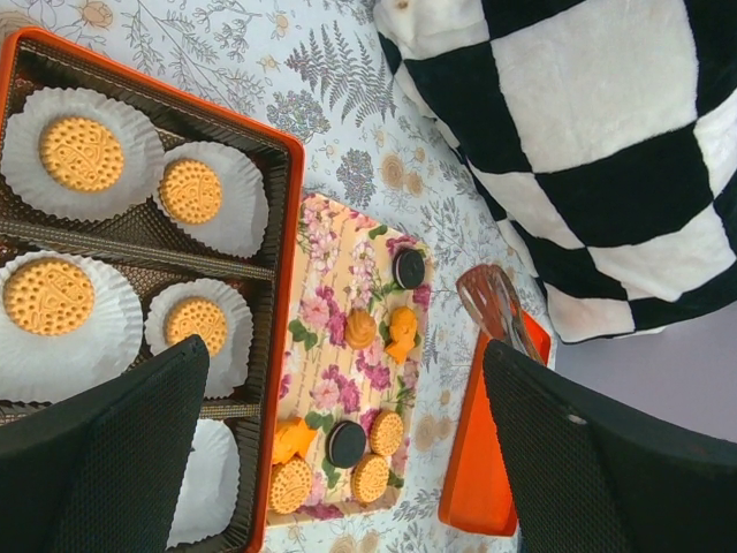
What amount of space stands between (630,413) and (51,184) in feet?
1.09

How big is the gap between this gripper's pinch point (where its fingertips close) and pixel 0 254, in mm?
253

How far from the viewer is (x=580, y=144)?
1.654 feet

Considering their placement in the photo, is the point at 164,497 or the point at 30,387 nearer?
the point at 164,497

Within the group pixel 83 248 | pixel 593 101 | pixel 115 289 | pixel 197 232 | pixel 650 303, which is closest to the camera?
pixel 83 248

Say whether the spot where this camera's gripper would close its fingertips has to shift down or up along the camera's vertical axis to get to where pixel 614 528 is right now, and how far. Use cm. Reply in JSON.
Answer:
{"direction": "down", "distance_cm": 1.9}

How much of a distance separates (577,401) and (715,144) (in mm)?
557

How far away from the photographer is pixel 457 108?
1.777ft

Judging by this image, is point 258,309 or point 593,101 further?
point 593,101

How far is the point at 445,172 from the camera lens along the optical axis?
63.8 centimetres

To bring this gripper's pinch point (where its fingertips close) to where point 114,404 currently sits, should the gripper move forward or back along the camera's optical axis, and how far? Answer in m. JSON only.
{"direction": "back", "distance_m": 0.059}

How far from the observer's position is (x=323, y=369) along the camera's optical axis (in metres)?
0.47

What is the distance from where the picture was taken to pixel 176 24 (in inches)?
14.73

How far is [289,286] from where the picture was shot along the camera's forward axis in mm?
380

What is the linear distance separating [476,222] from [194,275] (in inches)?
17.14

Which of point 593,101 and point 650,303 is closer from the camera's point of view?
point 593,101

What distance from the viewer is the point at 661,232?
590 mm

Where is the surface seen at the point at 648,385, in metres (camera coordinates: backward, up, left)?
(-0.839, -0.183, -0.472)

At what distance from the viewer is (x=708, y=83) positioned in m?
0.46

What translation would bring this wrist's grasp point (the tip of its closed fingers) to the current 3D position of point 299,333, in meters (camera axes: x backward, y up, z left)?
(-0.306, -0.032, 0.057)

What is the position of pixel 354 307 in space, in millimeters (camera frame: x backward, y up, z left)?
(-508, -31, 15)

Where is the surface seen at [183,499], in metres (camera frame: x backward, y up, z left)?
(-0.370, -0.170, 0.141)

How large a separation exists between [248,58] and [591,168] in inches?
14.14

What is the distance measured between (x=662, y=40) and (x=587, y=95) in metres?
0.07

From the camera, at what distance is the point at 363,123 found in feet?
1.73

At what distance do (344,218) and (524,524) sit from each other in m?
0.40

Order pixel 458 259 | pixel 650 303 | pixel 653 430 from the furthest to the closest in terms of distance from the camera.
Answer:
1. pixel 650 303
2. pixel 458 259
3. pixel 653 430
